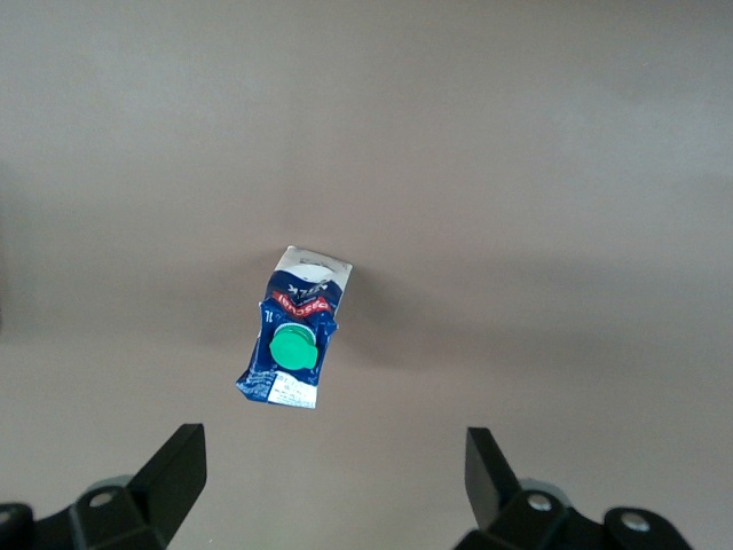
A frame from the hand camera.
| sensor-to-spot at 640,83 distance | 44.8 cm |
| the spot at 57,314 camera distance | 52.3 cm |
| camera-to-spot at 302,194 distance | 48.2 cm |
| the spot at 93,157 depth (from camera) | 47.6 cm |
